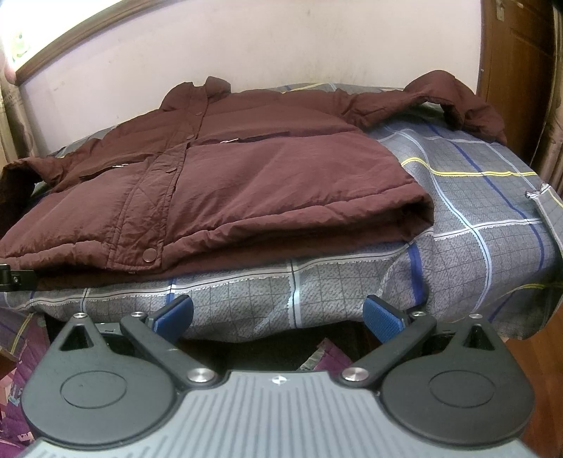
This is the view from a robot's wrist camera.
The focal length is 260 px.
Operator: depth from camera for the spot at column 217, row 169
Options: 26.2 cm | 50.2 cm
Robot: 26.2 cm
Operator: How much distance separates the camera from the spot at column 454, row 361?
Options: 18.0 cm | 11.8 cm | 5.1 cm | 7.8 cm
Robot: 5.1 cm
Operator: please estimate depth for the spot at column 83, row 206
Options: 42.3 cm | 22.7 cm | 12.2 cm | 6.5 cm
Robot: 22.7 cm
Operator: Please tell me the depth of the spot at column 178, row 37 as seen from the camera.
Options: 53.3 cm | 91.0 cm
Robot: 53.3 cm
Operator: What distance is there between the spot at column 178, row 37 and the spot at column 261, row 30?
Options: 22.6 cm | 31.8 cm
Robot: 22.6 cm
